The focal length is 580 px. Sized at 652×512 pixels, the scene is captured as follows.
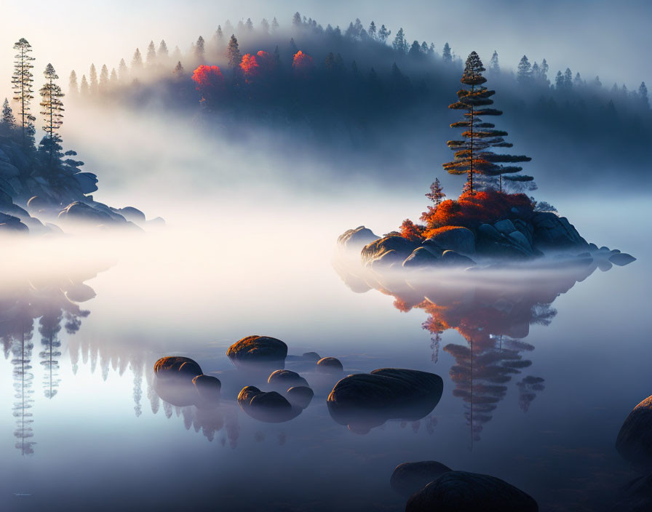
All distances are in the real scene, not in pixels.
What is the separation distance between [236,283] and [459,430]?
84.1ft

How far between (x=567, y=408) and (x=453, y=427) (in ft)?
9.83

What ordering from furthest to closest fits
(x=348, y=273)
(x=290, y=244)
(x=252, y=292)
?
1. (x=290, y=244)
2. (x=348, y=273)
3. (x=252, y=292)

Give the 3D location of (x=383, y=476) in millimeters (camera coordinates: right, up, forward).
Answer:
(984, -3758, 9953)

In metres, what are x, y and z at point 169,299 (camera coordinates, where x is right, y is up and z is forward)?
(-7.91, -2.19, 29.62)

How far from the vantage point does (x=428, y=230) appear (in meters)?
47.5

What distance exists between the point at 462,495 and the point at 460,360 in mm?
9460

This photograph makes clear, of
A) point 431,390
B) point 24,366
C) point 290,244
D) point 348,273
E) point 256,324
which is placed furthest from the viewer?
point 290,244

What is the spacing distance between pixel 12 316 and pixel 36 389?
10.8 meters

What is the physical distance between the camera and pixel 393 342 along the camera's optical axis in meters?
20.2

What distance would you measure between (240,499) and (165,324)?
14.7 metres

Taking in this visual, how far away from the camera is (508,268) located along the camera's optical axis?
41750 mm

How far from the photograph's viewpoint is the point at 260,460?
35.1 ft

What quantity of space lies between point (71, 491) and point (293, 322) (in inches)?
574

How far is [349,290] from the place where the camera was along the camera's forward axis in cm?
3325

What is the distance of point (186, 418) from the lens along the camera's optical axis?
1277 cm

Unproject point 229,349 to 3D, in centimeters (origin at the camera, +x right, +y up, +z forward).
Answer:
(-292, -284, 1773)

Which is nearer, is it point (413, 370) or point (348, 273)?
point (413, 370)

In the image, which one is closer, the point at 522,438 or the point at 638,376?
the point at 522,438

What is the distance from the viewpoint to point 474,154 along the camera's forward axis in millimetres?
53281

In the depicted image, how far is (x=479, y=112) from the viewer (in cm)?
5044

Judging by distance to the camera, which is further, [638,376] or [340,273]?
[340,273]

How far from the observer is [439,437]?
1159 cm
